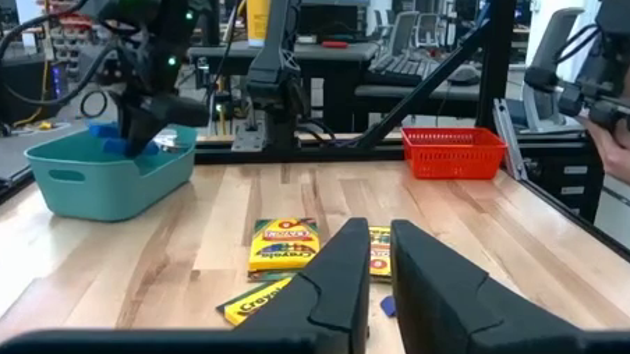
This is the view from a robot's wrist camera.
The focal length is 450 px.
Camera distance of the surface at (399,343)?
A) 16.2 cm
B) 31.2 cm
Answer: B)
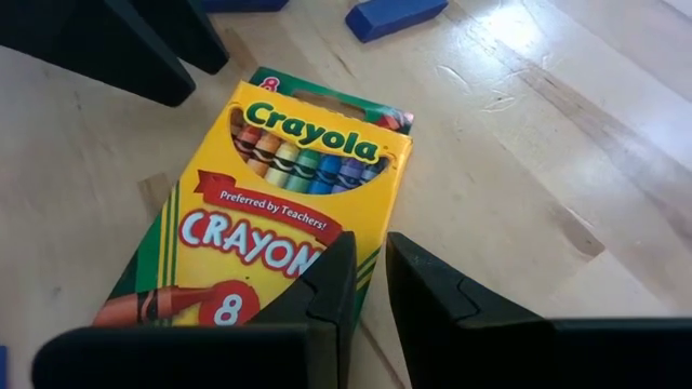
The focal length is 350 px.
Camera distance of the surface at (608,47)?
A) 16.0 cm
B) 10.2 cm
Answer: A)
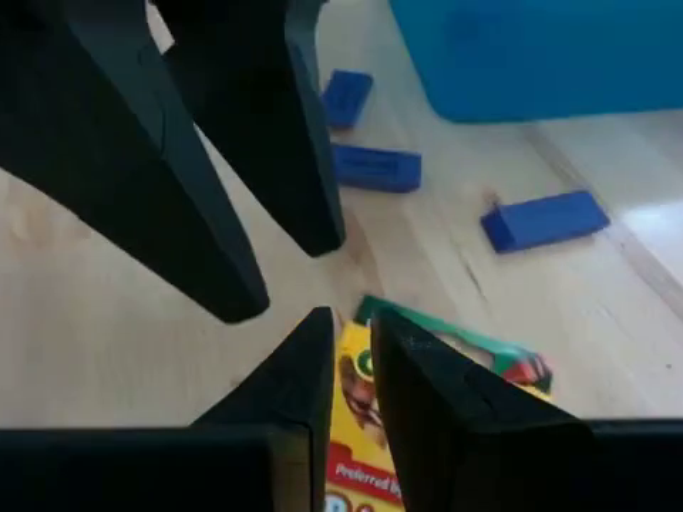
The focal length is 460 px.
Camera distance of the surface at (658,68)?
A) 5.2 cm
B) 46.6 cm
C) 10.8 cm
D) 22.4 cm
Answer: D)
